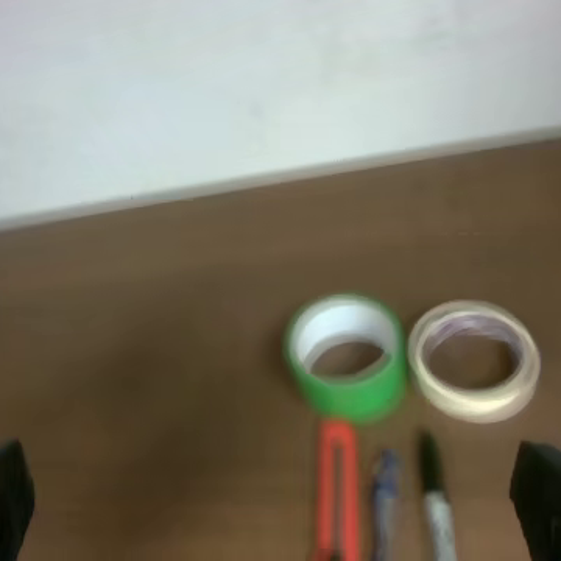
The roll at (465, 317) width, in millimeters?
95
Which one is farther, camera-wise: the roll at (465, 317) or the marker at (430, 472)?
roll
